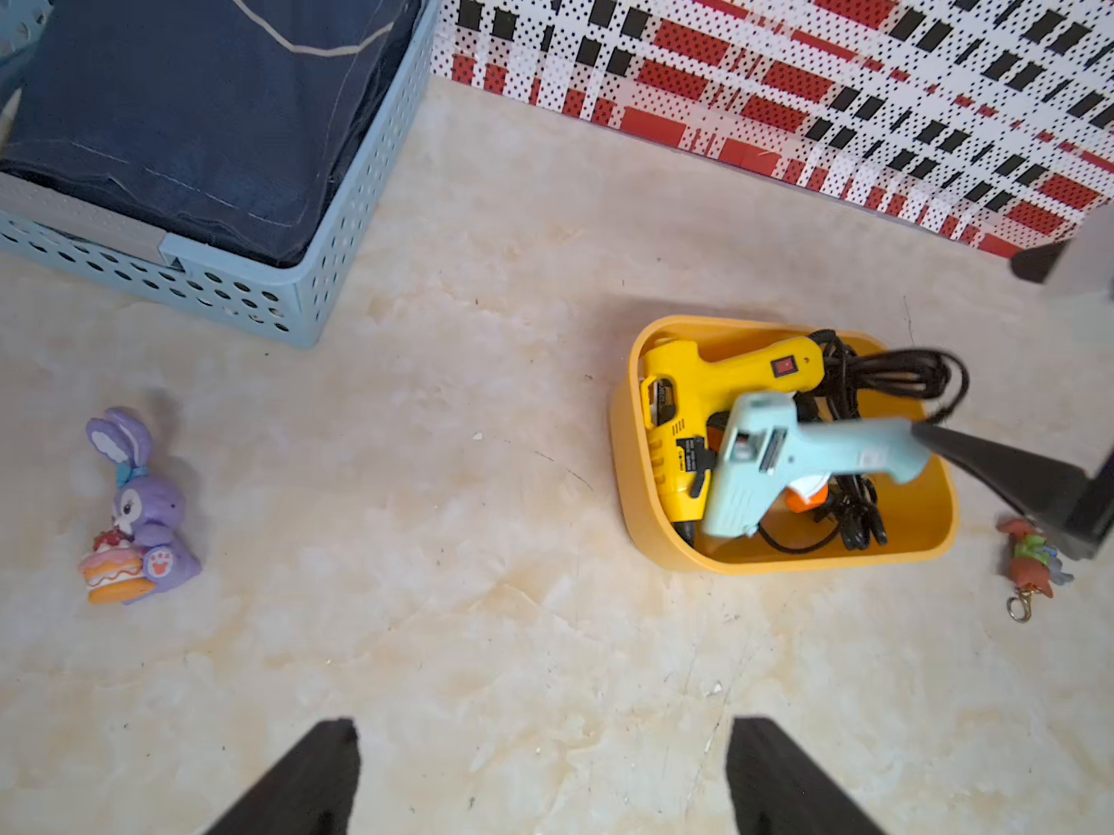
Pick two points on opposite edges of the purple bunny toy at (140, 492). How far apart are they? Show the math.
Actual size ~ 9.3 cm
Edges: (105, 412), (180, 584)
Size in pixels = sqrt((180 - 105)**2 + (584 - 412)**2) = 188 px
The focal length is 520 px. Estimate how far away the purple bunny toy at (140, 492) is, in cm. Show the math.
Depth = focal length * actual size / size in pixels = 520 * 9.3 / 188 = 25.7 cm
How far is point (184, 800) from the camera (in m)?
0.244
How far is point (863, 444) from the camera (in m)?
0.311
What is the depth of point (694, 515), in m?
0.320
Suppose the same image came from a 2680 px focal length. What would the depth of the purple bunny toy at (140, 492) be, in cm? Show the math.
Depth = focal length * actual size / size in pixels = 2680 * 9.3 / 188 = 132.6 cm
